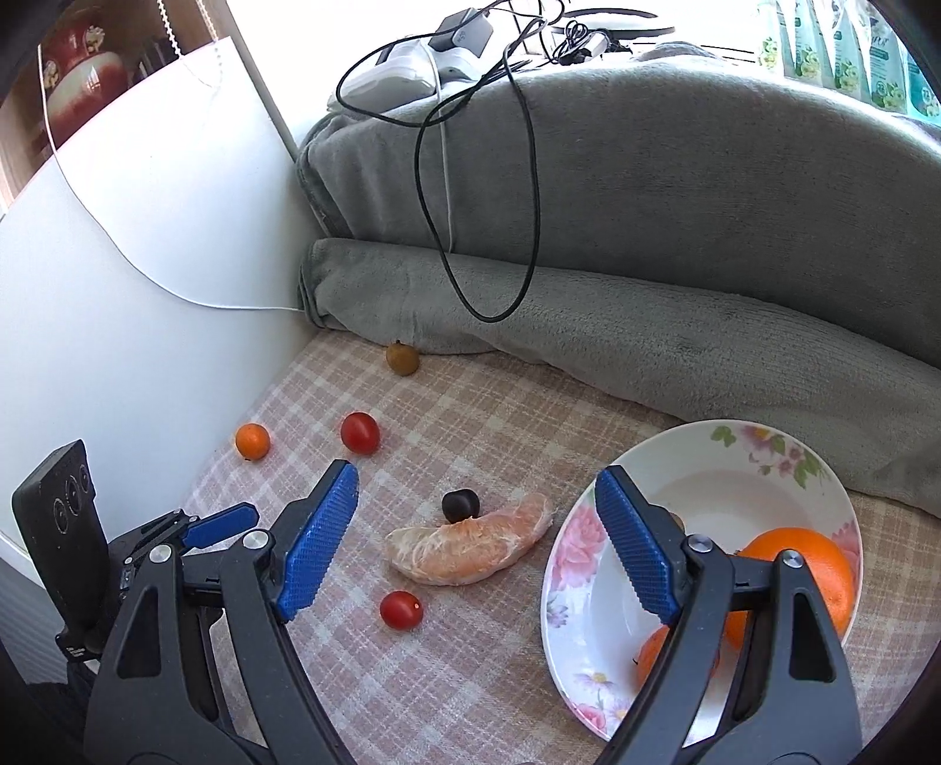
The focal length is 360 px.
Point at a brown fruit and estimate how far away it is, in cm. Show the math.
Pixel: (401, 359)
Opposite edges: (385, 353), (419, 365)
Apparent span = sqrt((419 - 385)**2 + (365 - 353)**2) = 36 px
True span ~ 3.1 cm
Depth = focal length * true span / apparent span = 360 * 3.1 / 36 = 31.0 cm
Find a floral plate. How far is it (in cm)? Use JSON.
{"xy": [588, 665], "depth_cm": 11.8}
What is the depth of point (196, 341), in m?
0.312
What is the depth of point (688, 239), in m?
0.169
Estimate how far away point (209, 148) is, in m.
0.250
